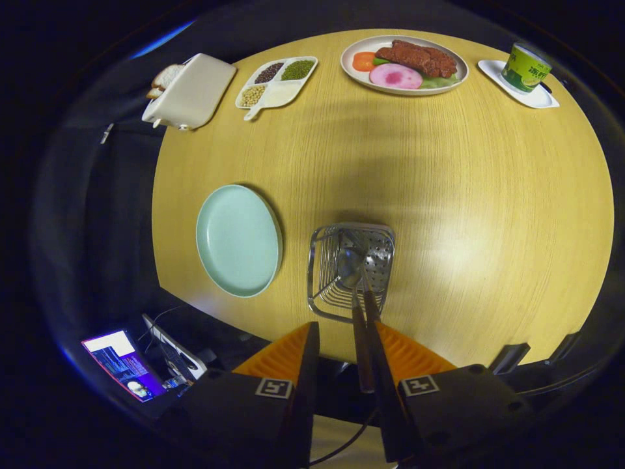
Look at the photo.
Between the pale green plate @ (237, 240) and pixel (372, 178), the distance is 0.248 m.
Between pixel (271, 118) and pixel (409, 292), the distance is 0.390 m.
Between pixel (488, 197) and pixel (457, 245), the distance is 0.086 m.
Between pixel (357, 178) and pixel (229, 233), the distance is 0.244 m.
From the camera's viewpoint, the closer of pixel (372, 178) and pixel (229, 233) is pixel (372, 178).
Checking pixel (457, 245) against the pale green plate @ (237, 240), the one with less depth is pixel (457, 245).
Of pixel (271, 118) and pixel (357, 178), the one in front from the camera's view is pixel (357, 178).
From where the picture was taken, pixel (409, 292) is about 0.246 m away.
